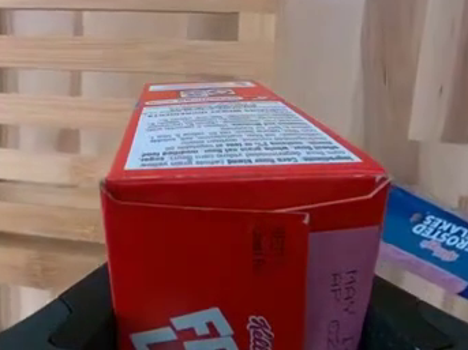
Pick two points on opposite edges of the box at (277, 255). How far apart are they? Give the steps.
Real size ~ 4.1 cm
Endpoints: (108, 255), (377, 255)
Size in the image = 377 - 108 = 269 px
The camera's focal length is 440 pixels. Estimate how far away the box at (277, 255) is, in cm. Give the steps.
Distance from the camera = focal length * real size / size in the image = 440 * 4.1 / 269 = 6.7 cm
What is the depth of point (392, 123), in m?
0.340
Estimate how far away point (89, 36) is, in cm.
19.7
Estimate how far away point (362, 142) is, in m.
0.347
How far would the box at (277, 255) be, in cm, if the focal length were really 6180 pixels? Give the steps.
Distance from the camera = focal length * real size / size in the image = 6180 * 4.1 / 269 = 94.2 cm
